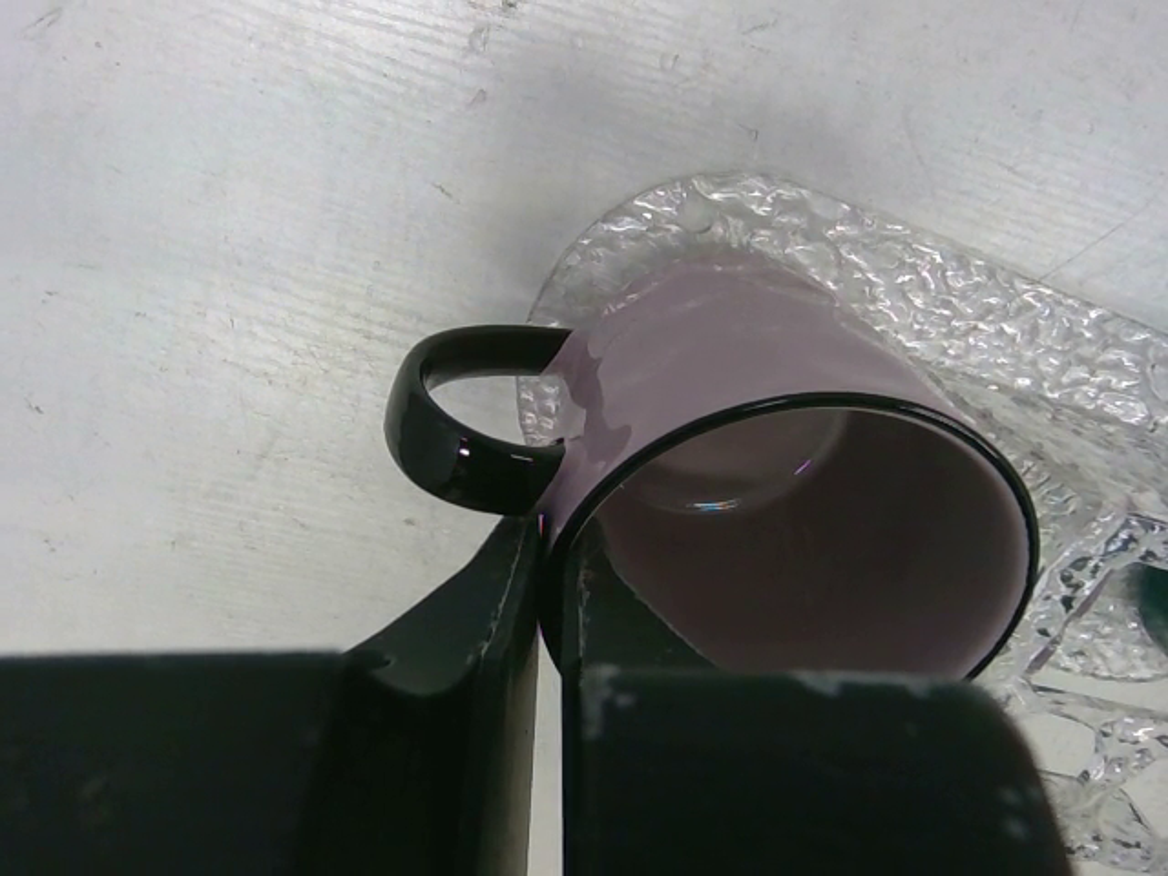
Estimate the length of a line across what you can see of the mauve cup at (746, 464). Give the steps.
Physical span: about 12.4 cm
Edge pixels: (496, 326), (1019, 614)
Apparent span = sqrt((1019 - 496)^2 + (614 - 326)^2) = 597 px
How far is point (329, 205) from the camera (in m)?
0.18
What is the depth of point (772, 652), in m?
0.17
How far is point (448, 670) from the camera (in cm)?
7.0
